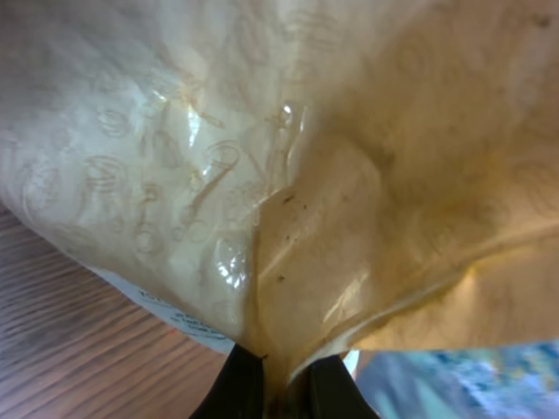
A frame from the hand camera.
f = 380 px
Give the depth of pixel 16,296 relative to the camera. About 12.9 centimetres.
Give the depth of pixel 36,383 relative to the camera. About 14.7 centimetres.
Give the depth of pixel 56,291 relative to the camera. About 13.9 centimetres.
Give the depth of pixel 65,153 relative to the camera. About 12.0 centimetres.
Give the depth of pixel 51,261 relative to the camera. About 13.4 centimetres.
